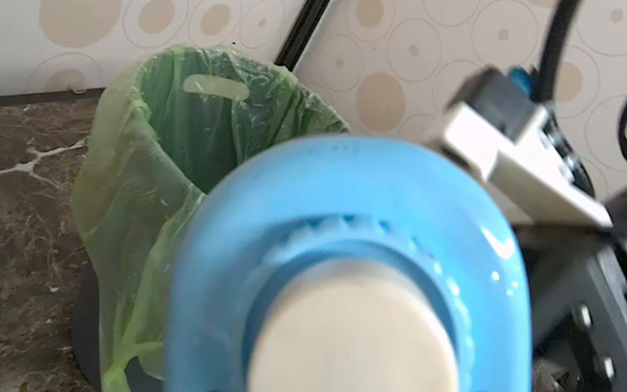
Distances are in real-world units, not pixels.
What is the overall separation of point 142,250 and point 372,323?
0.283 metres

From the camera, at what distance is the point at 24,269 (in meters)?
0.489

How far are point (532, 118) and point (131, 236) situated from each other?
24.8 cm

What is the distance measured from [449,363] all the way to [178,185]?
0.853 ft

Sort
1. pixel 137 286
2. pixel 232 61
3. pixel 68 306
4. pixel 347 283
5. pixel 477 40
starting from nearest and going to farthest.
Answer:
pixel 347 283, pixel 137 286, pixel 232 61, pixel 68 306, pixel 477 40

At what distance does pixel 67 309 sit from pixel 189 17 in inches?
18.13

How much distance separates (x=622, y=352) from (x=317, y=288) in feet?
0.622

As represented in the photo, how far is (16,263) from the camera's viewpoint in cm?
48.8

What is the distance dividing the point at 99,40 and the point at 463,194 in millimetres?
720

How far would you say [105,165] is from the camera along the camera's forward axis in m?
0.334

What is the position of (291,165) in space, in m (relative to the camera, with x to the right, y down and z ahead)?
(-0.003, -0.005, 0.075)

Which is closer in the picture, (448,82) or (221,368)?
(221,368)

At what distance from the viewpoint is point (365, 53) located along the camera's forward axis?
3.009 ft

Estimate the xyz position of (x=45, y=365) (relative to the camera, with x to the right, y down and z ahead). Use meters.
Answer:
(-0.220, 0.128, 0.444)

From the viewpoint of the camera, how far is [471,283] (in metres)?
0.074

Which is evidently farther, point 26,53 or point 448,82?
point 448,82

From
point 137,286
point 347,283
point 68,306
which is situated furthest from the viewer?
point 68,306

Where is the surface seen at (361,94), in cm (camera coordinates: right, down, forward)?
(9.4, -18.6, 94.5)

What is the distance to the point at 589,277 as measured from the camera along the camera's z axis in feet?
0.643

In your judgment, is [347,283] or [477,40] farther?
[477,40]

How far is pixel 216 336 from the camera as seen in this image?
0.075 meters

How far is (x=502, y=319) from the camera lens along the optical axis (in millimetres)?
74

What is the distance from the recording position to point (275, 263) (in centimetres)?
7.1
